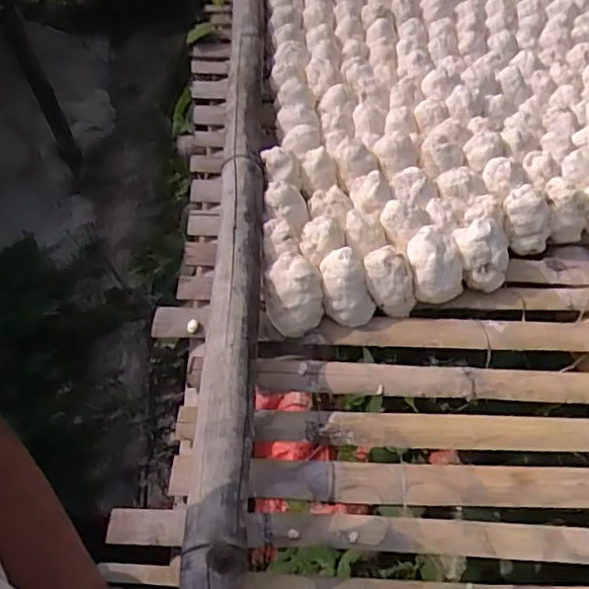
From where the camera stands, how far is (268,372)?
750 mm

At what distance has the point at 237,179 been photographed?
80.1 cm

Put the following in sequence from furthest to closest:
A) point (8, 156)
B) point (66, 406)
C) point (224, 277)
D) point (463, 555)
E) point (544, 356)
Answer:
point (8, 156)
point (66, 406)
point (544, 356)
point (224, 277)
point (463, 555)

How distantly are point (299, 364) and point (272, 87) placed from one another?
499 millimetres

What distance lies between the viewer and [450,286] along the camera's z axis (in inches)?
30.71

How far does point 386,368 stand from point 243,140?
0.374 metres

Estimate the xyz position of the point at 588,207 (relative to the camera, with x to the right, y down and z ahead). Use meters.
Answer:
(0.428, -0.126, 0.877)

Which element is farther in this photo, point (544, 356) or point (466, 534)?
point (544, 356)

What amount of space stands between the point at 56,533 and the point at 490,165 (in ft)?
2.415

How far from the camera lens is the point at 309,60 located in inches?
39.48

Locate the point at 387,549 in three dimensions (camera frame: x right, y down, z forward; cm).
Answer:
(9.9, 27.1, 64.1)

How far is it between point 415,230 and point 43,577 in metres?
0.578

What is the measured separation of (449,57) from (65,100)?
1368 millimetres

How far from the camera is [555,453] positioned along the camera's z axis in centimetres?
71.2

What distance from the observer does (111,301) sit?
5.423 feet

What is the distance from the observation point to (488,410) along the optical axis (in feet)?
2.458

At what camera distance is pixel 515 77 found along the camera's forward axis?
1033 mm

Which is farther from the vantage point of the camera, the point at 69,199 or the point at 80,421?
the point at 69,199

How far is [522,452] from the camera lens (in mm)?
711

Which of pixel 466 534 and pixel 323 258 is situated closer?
pixel 466 534

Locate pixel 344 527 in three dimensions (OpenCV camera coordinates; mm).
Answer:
(54, 250, 646)

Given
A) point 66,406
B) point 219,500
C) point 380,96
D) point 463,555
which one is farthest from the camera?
point 66,406

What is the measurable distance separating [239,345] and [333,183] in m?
0.306
